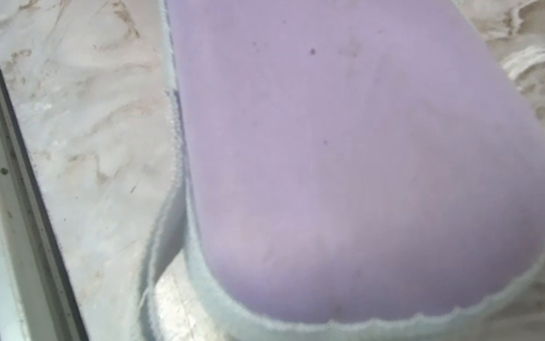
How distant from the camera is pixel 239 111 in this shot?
8.9 cm

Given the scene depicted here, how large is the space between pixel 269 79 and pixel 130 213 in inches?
2.87

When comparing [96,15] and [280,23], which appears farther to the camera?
[96,15]

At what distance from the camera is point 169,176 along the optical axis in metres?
0.14

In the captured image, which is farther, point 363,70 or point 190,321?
point 190,321

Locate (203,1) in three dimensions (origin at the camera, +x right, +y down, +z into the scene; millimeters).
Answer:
(-19, -44, 107)

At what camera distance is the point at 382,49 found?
9.6cm

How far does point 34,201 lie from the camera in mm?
155

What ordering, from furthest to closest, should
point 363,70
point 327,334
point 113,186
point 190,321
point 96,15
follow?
point 96,15
point 113,186
point 190,321
point 363,70
point 327,334

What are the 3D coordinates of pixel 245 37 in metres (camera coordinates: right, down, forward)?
(-0.007, -0.032, 0.100)

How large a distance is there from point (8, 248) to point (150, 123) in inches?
2.45

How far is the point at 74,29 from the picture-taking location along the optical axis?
0.19m

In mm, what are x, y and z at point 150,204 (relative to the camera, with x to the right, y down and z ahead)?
(-40, 10, 137)

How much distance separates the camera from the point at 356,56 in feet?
0.31

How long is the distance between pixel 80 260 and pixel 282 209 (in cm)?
9.1

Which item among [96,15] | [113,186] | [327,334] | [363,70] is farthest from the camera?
[96,15]

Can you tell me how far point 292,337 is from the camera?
0.240 feet

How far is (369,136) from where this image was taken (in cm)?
8.3

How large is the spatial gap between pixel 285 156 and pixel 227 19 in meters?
0.04

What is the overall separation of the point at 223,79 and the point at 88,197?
0.260ft

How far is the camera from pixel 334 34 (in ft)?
0.33

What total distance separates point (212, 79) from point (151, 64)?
0.265ft

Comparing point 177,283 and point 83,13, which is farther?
point 83,13
